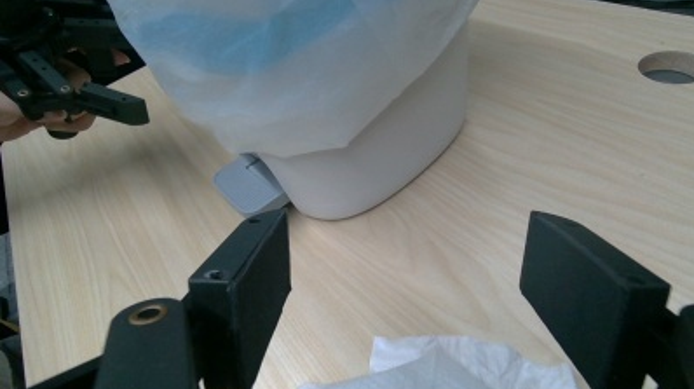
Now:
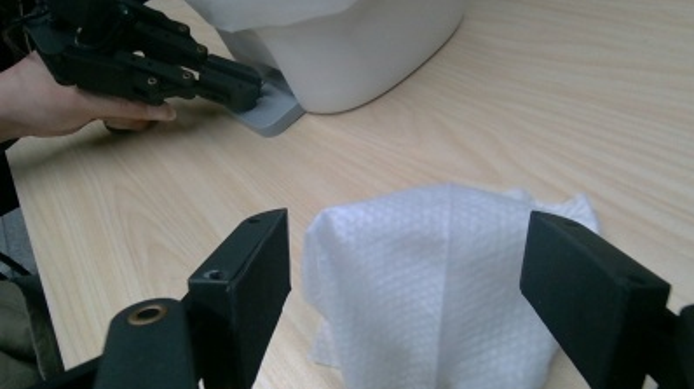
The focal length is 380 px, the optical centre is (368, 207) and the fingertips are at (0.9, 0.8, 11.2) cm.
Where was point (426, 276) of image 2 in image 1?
out of view
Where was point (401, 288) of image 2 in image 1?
out of view
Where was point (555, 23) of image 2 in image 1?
[554, 141]
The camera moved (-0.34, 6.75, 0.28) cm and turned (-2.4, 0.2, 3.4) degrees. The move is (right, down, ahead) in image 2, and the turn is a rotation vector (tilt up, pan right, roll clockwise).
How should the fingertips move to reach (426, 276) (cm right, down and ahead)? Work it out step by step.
In image 1: out of view, so can't triangulate
Depth: about 14.1 cm
Right of the camera = (x - centre x) * depth / focal length = (426 - 368) * 14.1 / 380 = 2.2 cm
Down from the camera = (y - centre y) * depth / focal length = (276 - 207) * 14.1 / 380 = 2.6 cm
From the fingertips = (right, down, depth) - fingertips = (2.2, 2.6, 14.1) - (0.9, 0.8, 11.2) = (1.3, 1.8, 2.9) cm
Between the fingers? no
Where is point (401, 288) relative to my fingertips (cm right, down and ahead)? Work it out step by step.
In image 1: out of view, so can't triangulate
Depth: about 14.5 cm
Right of the camera = (x - centre x) * depth / focal length = (401 - 368) * 14.5 / 380 = 1.3 cm
Down from the camera = (y - centre y) * depth / focal length = (288 - 207) * 14.5 / 380 = 3.1 cm
From the fingertips = (right, down, depth) - fingertips = (1.3, 3.1, 14.5) - (0.9, 0.8, 11.2) = (0.4, 2.3, 3.3) cm
Between the fingers? no
